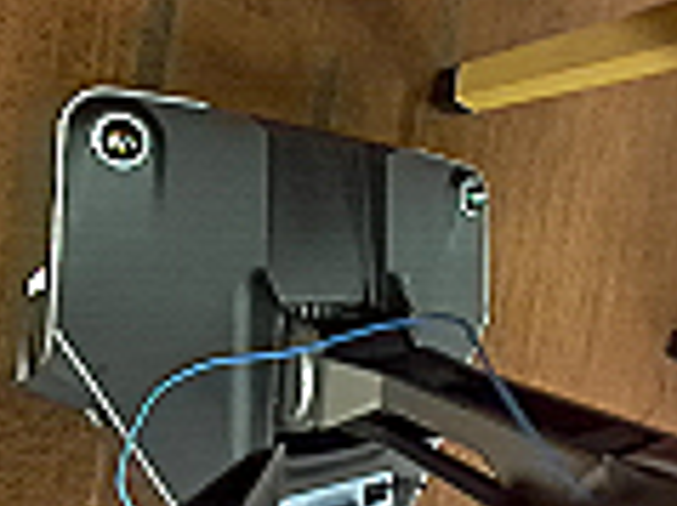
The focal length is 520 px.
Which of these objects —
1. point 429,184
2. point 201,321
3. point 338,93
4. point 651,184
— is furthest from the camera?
point 651,184

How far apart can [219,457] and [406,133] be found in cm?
79.0

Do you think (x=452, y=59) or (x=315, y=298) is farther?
(x=452, y=59)

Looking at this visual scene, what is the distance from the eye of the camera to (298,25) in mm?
959

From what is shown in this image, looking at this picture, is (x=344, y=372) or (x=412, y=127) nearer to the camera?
(x=344, y=372)

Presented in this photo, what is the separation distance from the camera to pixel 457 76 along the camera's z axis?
1103mm

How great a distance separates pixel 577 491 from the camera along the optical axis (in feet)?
0.987

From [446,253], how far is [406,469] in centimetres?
32.8

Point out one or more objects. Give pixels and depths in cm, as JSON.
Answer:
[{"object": "yellow table leg", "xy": [560, 59], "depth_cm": 90.0}]

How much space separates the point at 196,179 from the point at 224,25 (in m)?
0.427

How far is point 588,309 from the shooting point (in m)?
1.593

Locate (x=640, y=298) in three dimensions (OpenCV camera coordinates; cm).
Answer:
(104.9, 15.9, 176.8)

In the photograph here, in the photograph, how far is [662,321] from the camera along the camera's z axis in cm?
186.4

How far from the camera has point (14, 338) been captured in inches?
29.32

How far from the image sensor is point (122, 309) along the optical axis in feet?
1.754

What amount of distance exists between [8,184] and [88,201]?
300 mm

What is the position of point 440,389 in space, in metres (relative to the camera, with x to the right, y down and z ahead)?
(0.092, 0.123, 0.461)

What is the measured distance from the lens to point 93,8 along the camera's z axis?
30.33 inches
